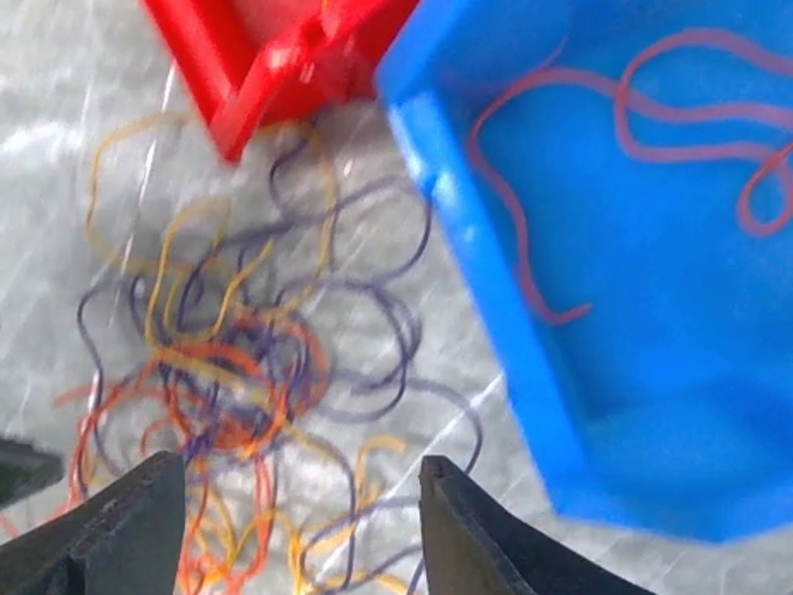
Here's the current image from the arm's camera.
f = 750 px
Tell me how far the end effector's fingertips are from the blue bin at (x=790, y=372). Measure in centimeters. roughly 17.8 centimetres
